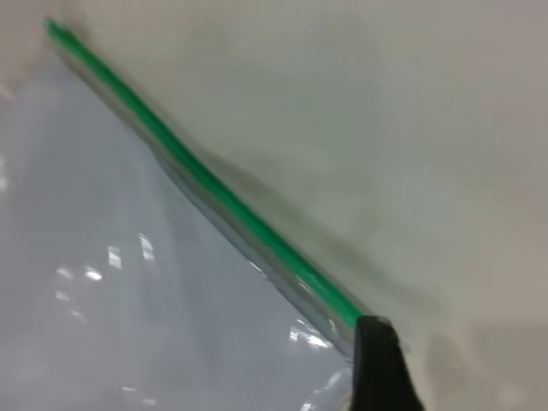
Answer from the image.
Of the spot at pixel (413, 235) and the spot at pixel (373, 368), the more distant from the viewpoint is the spot at pixel (413, 235).
The distance between the lens and the green strip near (214, 193) is 316 millimeters.
The z-distance from the camera to the spot at pixel (98, 14) is 371 millimeters.
The spot at pixel (353, 193) lies at roughly 297 millimeters from the camera.
The spot at pixel (325, 71) has a depth from the camera of 317 millimeters.
The z-distance from the camera to the spot at pixel (396, 322) is 275 millimeters.
The spot at pixel (33, 152) has a depth from the camera of 361 millimeters.
